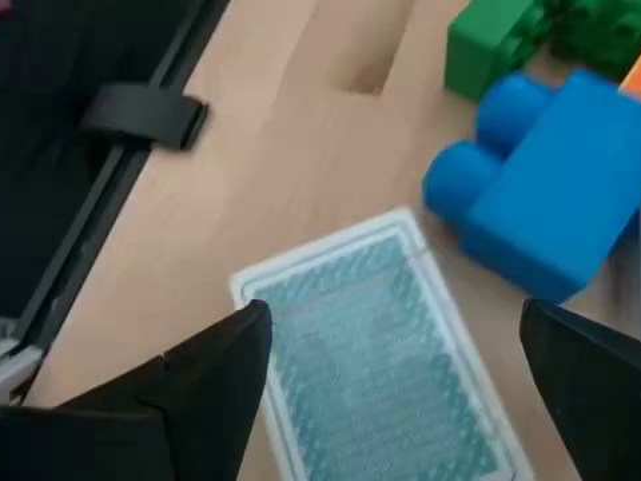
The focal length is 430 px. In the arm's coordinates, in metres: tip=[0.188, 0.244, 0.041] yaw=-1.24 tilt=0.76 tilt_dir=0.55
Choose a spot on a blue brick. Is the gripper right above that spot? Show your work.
Blue brick: at (558, 181)
Spot straight below the gripper: (410, 342)
Error right in the image: about 0.049 m
Error up in the image: about 0.042 m
Image right, in the arm's axes = (cos(yaw), sin(yaw)) = (cos(-1.24), sin(-1.24)) = (0.325, -0.946)
Image up, in the arm's axes = (-sin(yaw), cos(yaw)) = (0.946, 0.325)
Move = error right * image right + error up * image up = 0.049 * (0.325, -0.946) + 0.042 * (0.946, 0.325) = (0.056, -0.033) m
New position = tip + move = (0.188, 0.244) + (0.056, -0.033) = (0.244, 0.211) m
Length of the move = sqrt(0.056^2 + (-0.033)^2) = 0.065 m
Lined up (within 0.02 m)? 0.065 >= 0.02, so no
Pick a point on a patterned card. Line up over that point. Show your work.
Patterned card: at (371, 340)
Spot straight below the gripper: (410, 342)
Error right in the image: about -0.012 m
Error up in the image: about 0.001 m
Image right, in the arm's axes = (cos(yaw), sin(yaw)) = (cos(-1.24), sin(-1.24)) = (0.325, -0.946)
Image up, in the arm's axes = (-sin(yaw), cos(yaw)) = (0.946, 0.325)
Move = error right * image right + error up * image up = -0.012 * (0.325, -0.946) + 0.001 * (0.946, 0.325) = (-0.003, 0.012) m
New position = tip + move = (0.188, 0.244) + (-0.003, 0.012) = (0.185, 0.256) m
Length of the move = sqrt((-0.003)^2 + 0.012^2) = 0.012 m
Lined up already (within 0.02 m)? 0.012 < 0.02, so yes
